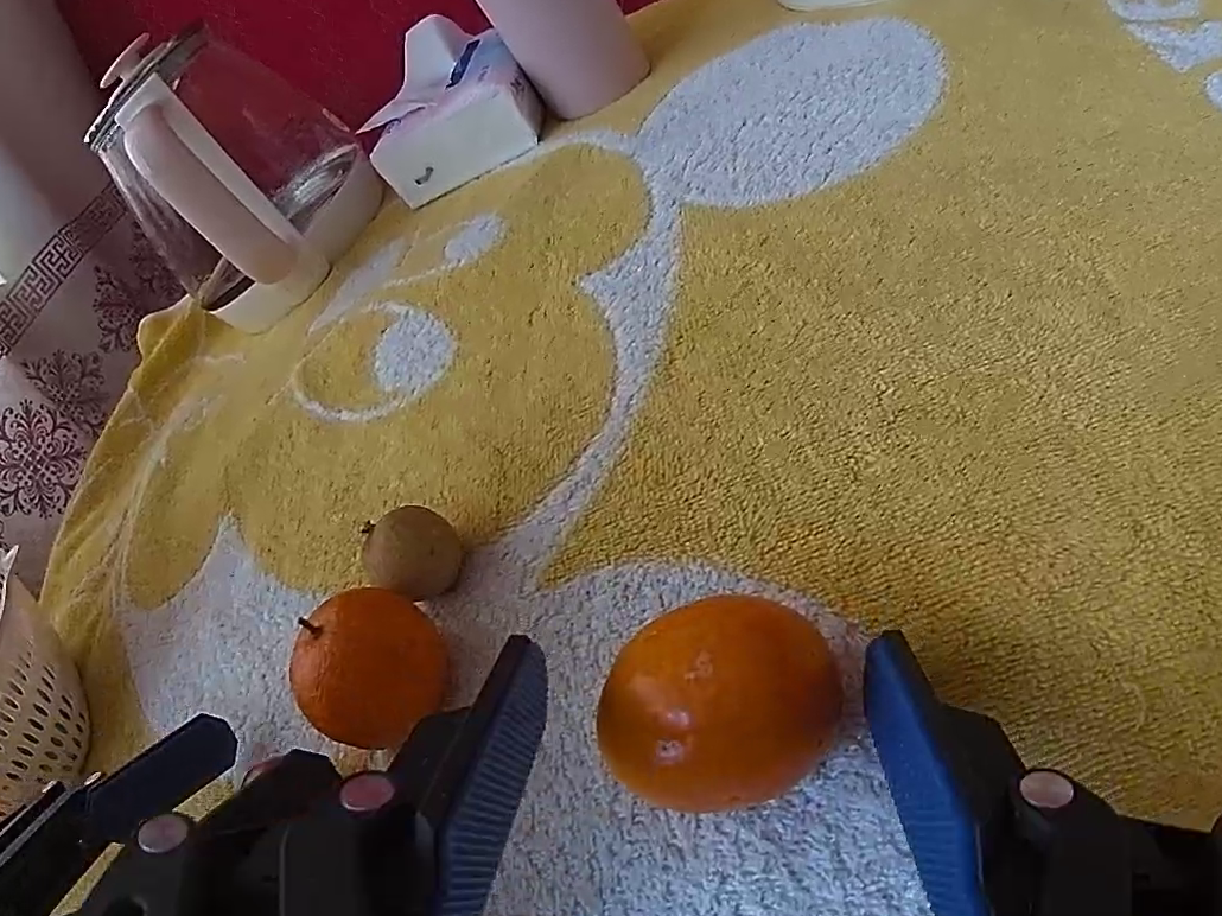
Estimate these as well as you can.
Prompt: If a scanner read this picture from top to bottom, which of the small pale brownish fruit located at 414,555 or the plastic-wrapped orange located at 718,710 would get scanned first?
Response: the small pale brownish fruit

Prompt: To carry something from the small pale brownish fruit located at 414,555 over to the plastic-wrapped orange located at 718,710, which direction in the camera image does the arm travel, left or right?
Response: right

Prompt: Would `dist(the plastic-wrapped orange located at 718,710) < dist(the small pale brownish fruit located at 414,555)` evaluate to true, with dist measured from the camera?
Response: yes

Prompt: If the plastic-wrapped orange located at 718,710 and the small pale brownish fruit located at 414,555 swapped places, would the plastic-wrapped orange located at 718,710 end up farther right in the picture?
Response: no

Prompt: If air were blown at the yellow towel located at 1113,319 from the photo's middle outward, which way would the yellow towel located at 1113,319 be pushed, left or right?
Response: right

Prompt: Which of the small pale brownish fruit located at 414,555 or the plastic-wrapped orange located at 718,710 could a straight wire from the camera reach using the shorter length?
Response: the plastic-wrapped orange

